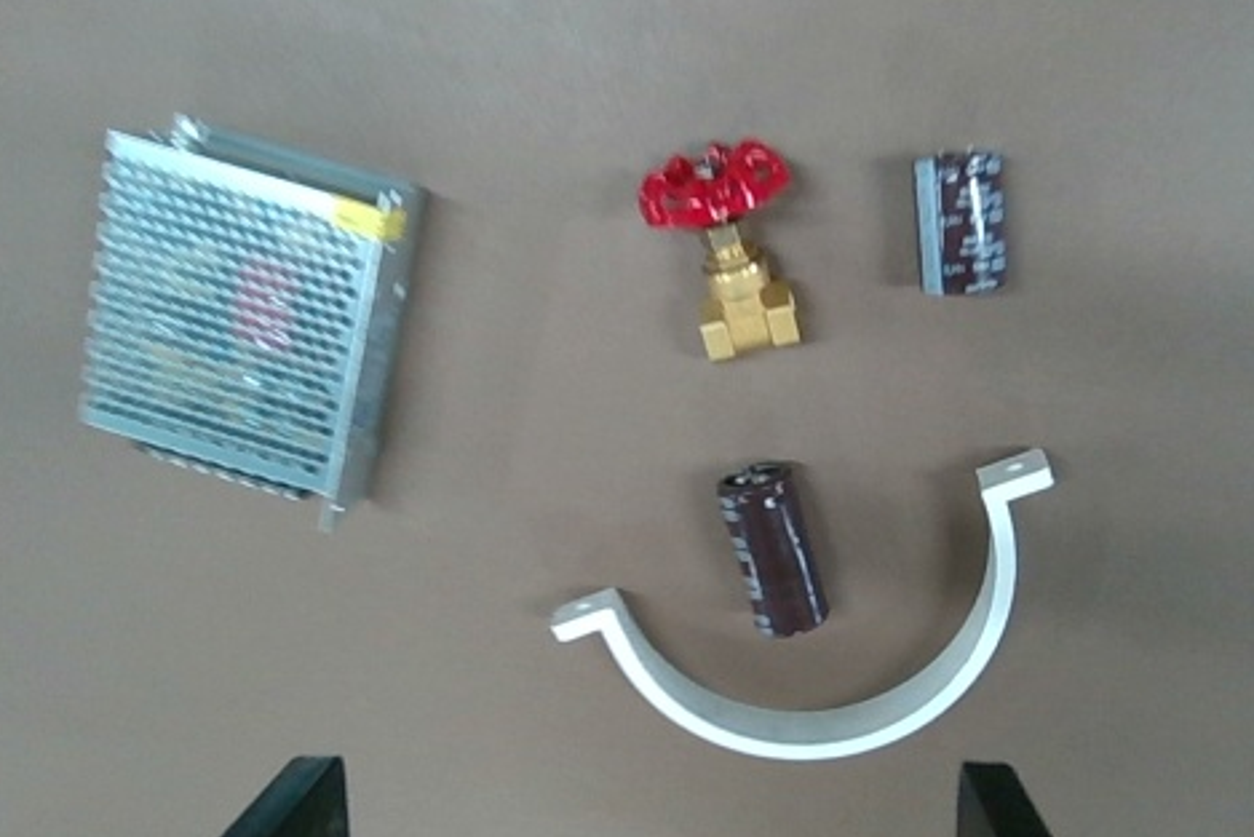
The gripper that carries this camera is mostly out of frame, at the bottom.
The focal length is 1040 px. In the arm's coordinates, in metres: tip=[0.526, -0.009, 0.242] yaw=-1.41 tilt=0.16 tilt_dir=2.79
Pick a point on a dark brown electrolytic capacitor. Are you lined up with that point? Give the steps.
Dark brown electrolytic capacitor: pixel (758, 496)
Going straight down, the gripper lands at: (741, 440)
Error right in the picture ≈ 0.007 m
Error up in the picture ≈ -0.015 m
Picture right, in the arm's axes = (cos(yaw), sin(yaw)) = (cos(-1.41), sin(-1.41)) = (0.160, -0.987)
Picture up, in the arm's axes = (-sin(yaw), cos(yaw)) = (0.987, 0.160)
Move = error right × picture right + error up × picture up = 0.007 × (0.160, -0.987) + (-0.015) × (0.987, 0.160) = (-0.014, -0.009) m
Target = tip + move = (0.526, -0.009) + (-0.014, -0.009) = (0.512, -0.018) m
Length of the move = √((-0.014)² + (-0.009)²) = 0.017 m
Lined up (within 0.02 m)? 0.017 < 0.02, so yes
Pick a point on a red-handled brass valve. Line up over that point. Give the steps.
Red-handled brass valve: pixel (699, 193)
Going straight down, the gripper lands at: (741, 440)
Error right in the picture ≈ -0.011 m
Error up in the picture ≈ 0.095 m
Picture right, in the arm's axes = (cos(yaw), sin(yaw)) = (cos(-1.41), sin(-1.41)) = (0.160, -0.987)
Picture up, in the arm's axes = (-sin(yaw), cos(yaw)) = (0.987, 0.160)
Move = error right × picture right + error up × picture up = -0.011 × (0.160, -0.987) + 0.095 × (0.987, 0.160) = (0.092, 0.026) m
Target = tip + move = (0.526, -0.009) + (0.092, 0.026) = (0.618, 0.017) m
Length of the move = √(0.092² + 0.026²) = 0.096 m
Already lined up (within 0.02 m)? 0.096 ≥ 0.02, so no
